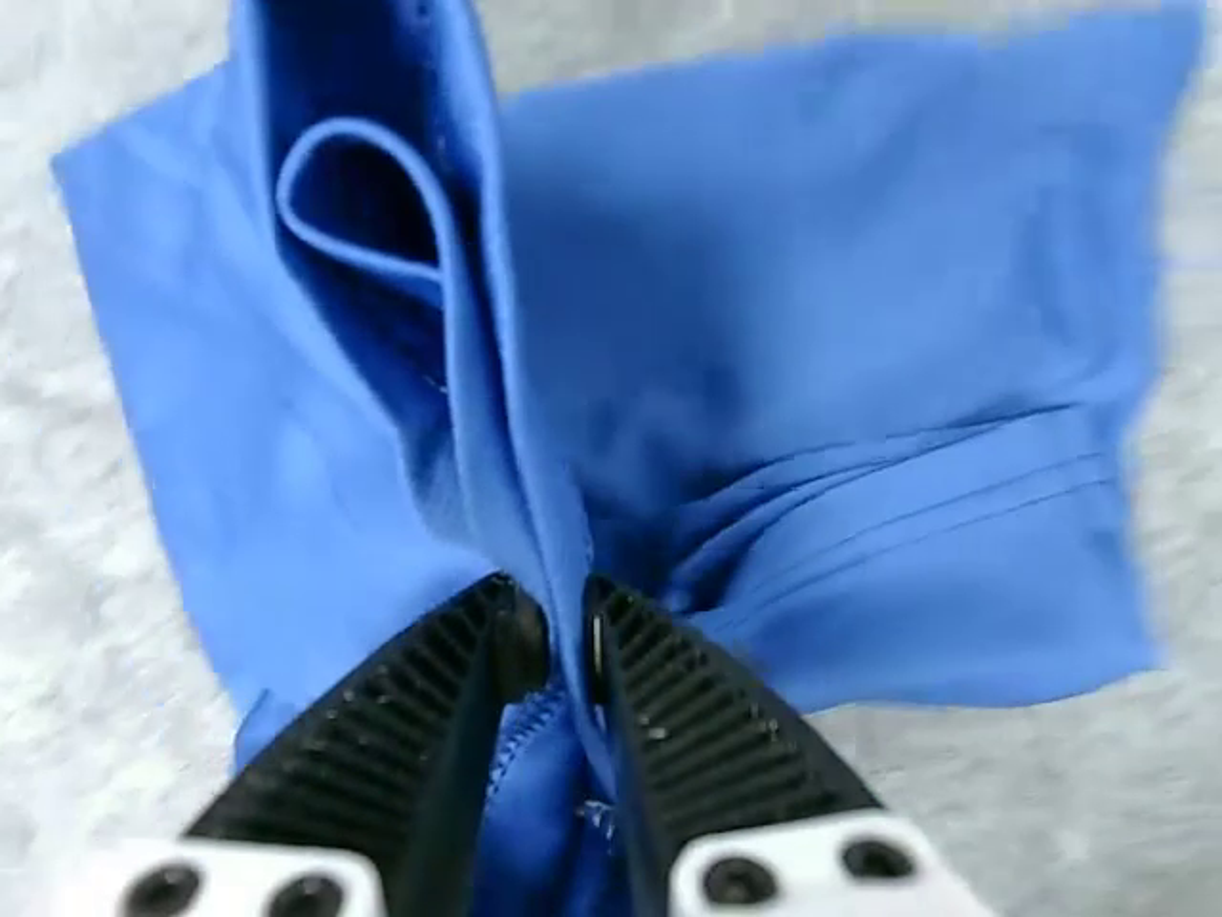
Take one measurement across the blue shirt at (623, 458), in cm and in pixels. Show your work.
True size ~ 22.4 cm
Endpoints: (140, 458), (1123, 458)
Size in pixels = 1123 - 140 = 983 px
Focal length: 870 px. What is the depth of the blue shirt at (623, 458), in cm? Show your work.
Depth = focal length * true size / size in pixels = 870 * 22.4 / 983 = 19.8 cm
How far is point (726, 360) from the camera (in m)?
0.193
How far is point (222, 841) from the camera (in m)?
0.078
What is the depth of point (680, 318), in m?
0.192
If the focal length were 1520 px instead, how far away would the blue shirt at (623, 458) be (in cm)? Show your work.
Depth = focal length * true size / size in pixels = 1520 * 22.4 / 983 = 34.6 cm
